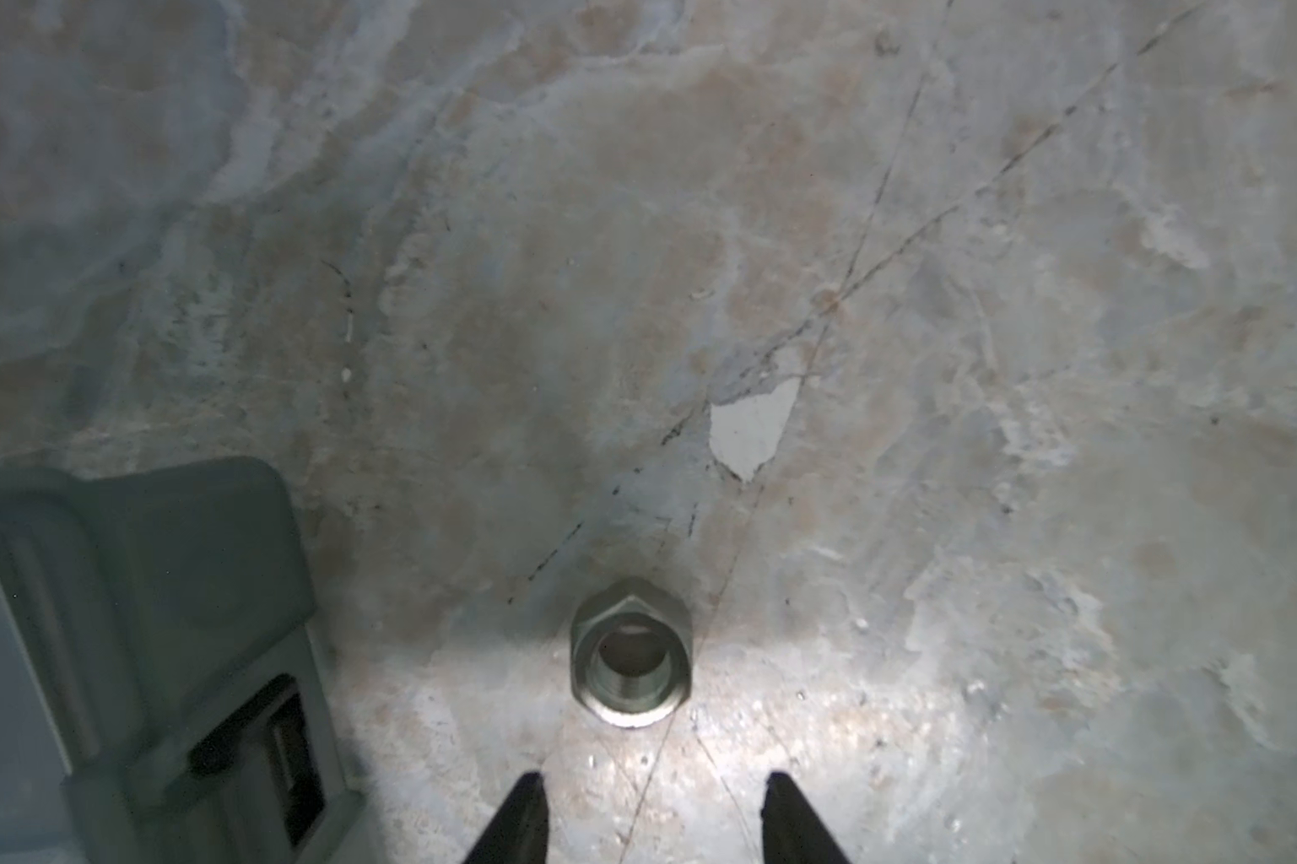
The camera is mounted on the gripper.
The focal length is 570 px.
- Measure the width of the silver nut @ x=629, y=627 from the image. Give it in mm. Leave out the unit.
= 24
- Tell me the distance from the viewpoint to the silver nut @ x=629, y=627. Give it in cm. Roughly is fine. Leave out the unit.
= 11
